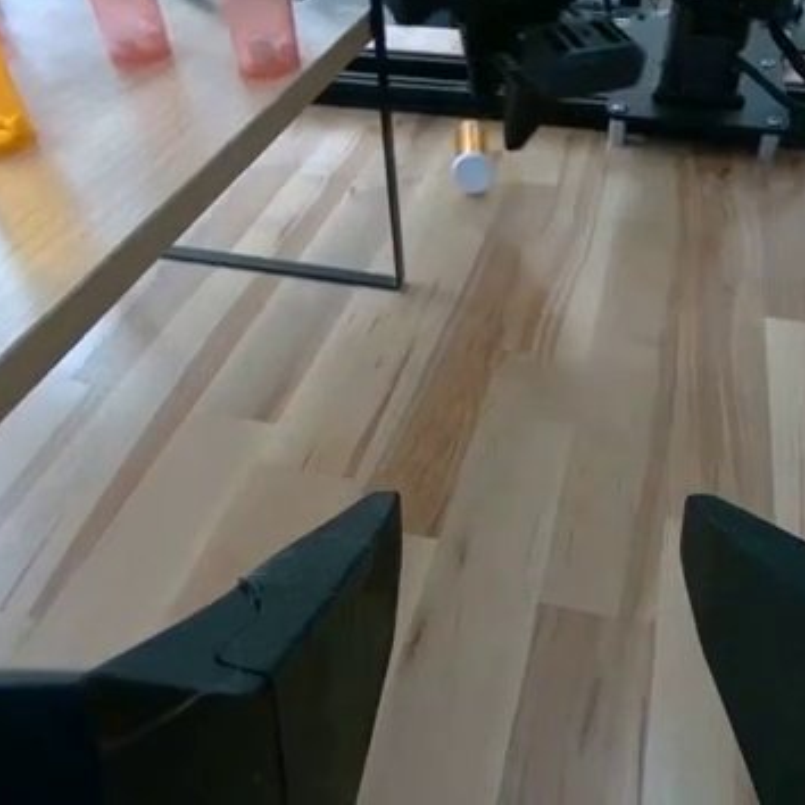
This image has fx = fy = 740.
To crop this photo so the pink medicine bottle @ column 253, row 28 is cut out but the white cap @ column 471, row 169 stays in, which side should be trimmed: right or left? left
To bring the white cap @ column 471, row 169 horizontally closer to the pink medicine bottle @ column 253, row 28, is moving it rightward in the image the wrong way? yes
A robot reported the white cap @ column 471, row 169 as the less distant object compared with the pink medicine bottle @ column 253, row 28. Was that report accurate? no
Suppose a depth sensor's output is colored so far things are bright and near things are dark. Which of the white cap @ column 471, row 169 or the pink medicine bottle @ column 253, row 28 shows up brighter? the white cap
